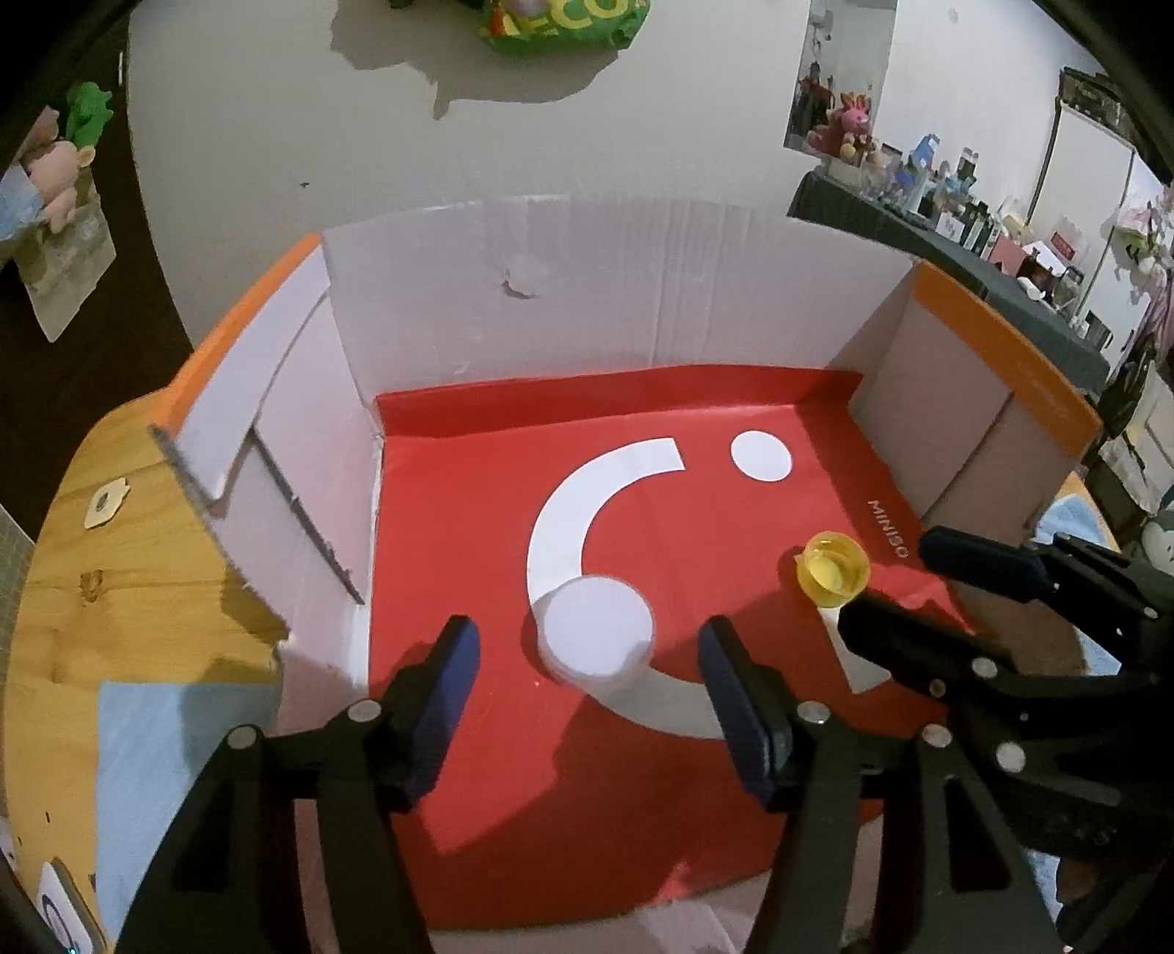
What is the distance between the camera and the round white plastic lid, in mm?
140 millimeters

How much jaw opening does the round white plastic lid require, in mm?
40 millimeters

